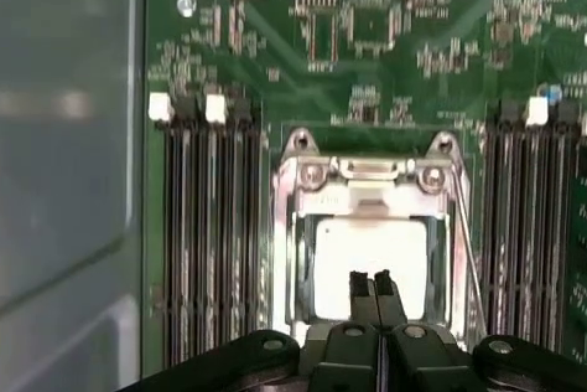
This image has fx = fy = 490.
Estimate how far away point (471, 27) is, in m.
0.19
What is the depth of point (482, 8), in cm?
19.3
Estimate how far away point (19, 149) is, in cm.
12.7
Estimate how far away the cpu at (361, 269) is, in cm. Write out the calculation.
Real size ≈ 4.4 cm
Edge pixels: (313, 269), (427, 269)
Size in the image = 427 − 313 = 114 px
Depth = focal length × real size / size in the image = 490 × 4.4 / 114 = 18.9 cm
